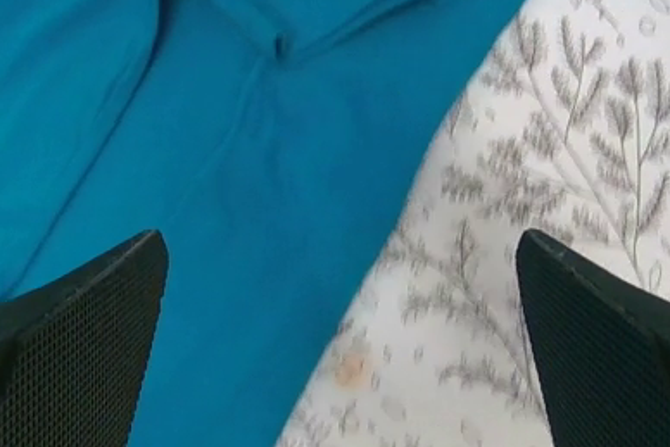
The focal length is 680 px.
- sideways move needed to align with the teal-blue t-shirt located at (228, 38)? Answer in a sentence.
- In the left-right direction, the teal-blue t-shirt located at (228, 38) is displaced from the claw by 5.3 centimetres left.
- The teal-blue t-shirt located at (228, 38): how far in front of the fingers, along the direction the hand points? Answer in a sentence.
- The along-axis distance from the fingertips to the teal-blue t-shirt located at (228, 38) works out to 15.8 centimetres.
